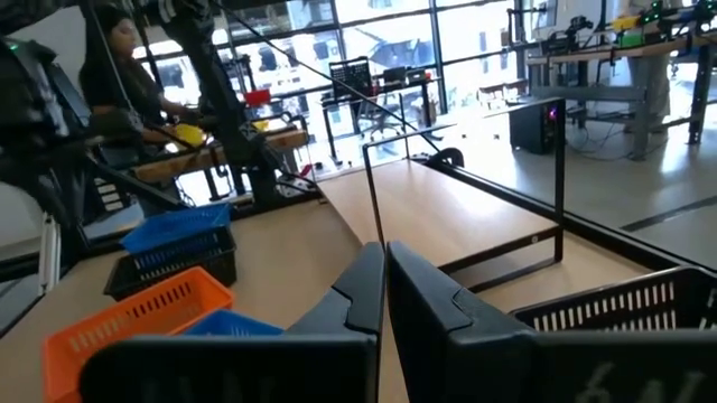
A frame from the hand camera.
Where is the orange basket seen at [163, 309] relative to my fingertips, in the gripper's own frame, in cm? The fingertips will meet the orange basket seen at [163, 309] after a gripper-frame move of 22.4 centimetres left, 19.1 centimetres down and 23.1 centimetres forward.
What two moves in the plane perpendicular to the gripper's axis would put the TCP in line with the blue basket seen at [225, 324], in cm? The sideways and vertical offset from the gripper's axis to the blue basket seen at [225, 324] is 12.3 centimetres left and 14.8 centimetres down.
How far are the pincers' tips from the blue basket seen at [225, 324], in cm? The separation between the fingertips and the blue basket seen at [225, 324] measures 24.7 centimetres.
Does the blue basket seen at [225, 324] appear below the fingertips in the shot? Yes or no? Yes.
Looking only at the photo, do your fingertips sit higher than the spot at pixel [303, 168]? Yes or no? No.
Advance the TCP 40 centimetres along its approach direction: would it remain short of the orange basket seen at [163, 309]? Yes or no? no
